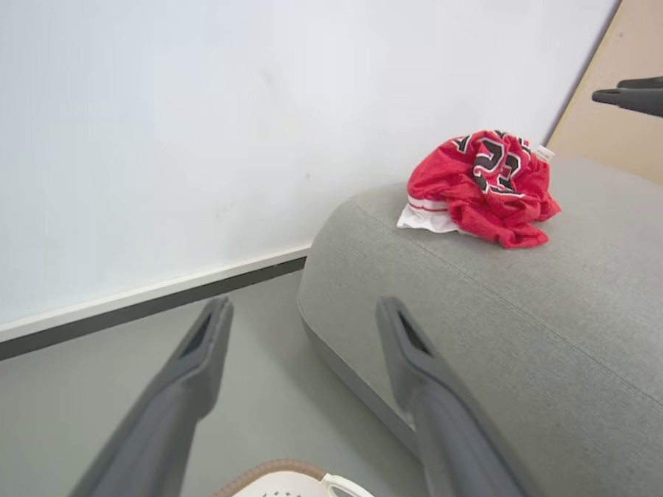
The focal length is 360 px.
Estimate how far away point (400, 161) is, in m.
0.94
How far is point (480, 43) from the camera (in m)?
0.85
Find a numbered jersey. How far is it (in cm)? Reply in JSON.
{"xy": [482, 174], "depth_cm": 41.8}
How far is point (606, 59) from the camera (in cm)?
123.2
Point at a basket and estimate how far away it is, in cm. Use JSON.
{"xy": [286, 482], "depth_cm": 38.1}
